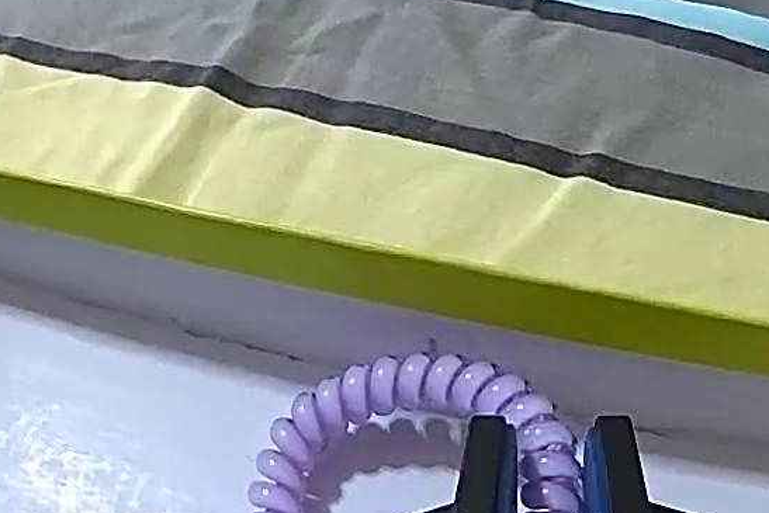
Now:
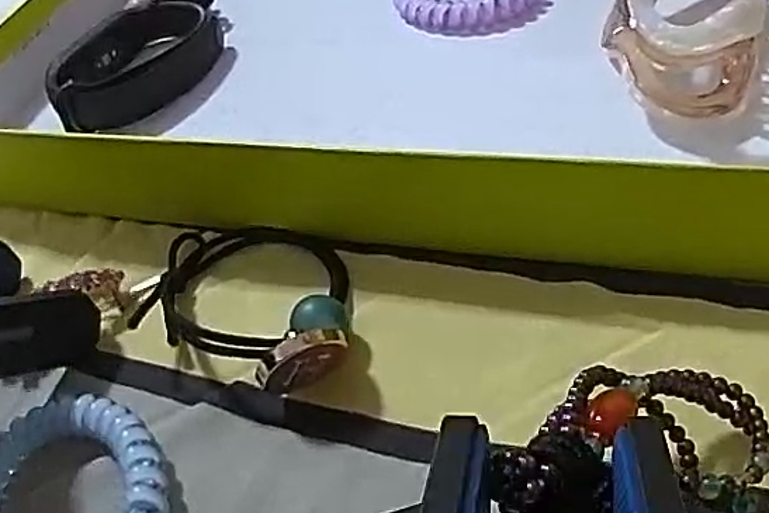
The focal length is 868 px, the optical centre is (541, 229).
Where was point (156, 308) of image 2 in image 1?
out of view
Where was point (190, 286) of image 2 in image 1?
out of view
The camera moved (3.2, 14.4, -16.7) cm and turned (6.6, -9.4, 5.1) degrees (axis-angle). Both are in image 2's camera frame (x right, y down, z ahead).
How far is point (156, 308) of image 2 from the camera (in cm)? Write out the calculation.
In image 1: out of view, so can't triangulate
Depth: about 20.4 cm
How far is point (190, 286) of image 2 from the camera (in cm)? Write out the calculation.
In image 1: out of view, so can't triangulate
Depth: about 20.8 cm
